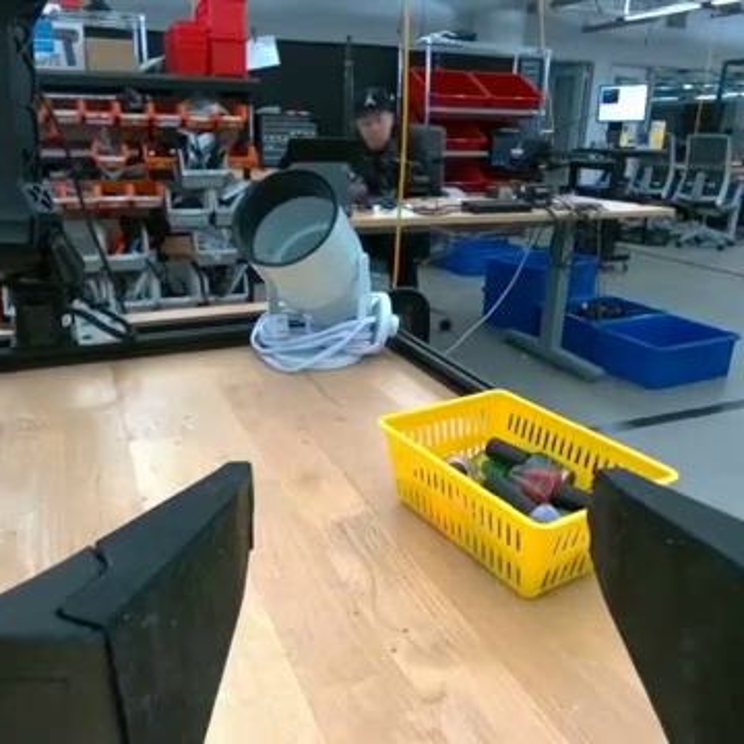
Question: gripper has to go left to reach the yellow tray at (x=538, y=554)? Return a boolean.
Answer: False

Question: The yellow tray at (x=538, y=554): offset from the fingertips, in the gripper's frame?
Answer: Right 85 mm, down 151 mm, forward 193 mm

